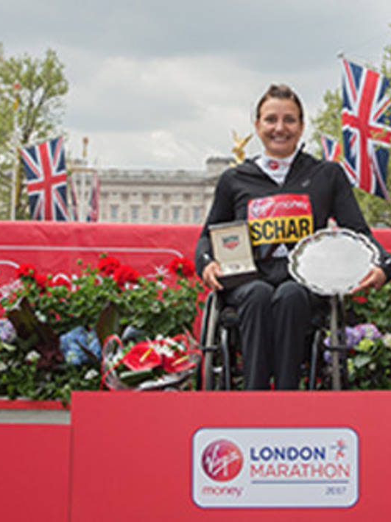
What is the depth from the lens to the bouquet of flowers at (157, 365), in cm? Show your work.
Opposite edges: (101, 363), (199, 361)
True span parallel to the image plane ≈ 31.6 cm
Span in the image = √((199 − 101)² + (363 − 361)²) = 98 px
Focal length ≈ 870 px
Depth = focal length × true span ÷ span in the image = 870 × 31.6 ÷ 98 = 280.5 cm
